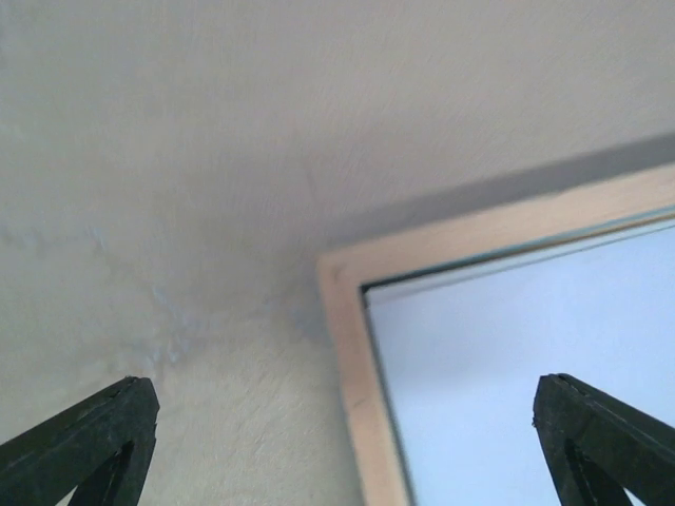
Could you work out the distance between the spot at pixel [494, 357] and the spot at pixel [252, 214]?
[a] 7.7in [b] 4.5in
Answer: b
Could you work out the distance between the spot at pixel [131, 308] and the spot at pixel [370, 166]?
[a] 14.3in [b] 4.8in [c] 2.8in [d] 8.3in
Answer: b
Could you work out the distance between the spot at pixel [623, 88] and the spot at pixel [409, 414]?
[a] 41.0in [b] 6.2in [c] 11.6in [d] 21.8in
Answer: b
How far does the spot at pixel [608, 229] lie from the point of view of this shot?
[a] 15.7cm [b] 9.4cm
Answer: a
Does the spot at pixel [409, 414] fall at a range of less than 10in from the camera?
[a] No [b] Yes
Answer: b
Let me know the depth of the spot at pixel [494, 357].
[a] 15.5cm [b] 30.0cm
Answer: a
